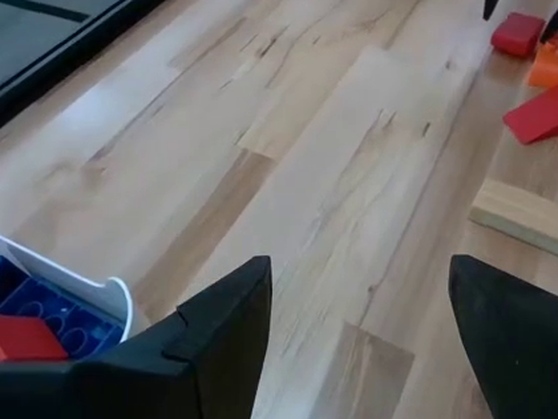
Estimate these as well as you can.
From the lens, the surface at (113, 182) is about 31.3 cm away.
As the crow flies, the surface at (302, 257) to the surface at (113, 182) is 14.9 cm.
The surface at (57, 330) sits 22.4 cm from the camera.
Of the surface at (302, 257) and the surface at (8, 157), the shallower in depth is the surface at (302, 257).
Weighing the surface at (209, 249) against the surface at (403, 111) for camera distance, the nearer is the surface at (209, 249).
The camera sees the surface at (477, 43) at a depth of 35.0 cm.
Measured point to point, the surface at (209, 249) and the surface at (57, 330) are 8.8 cm apart.
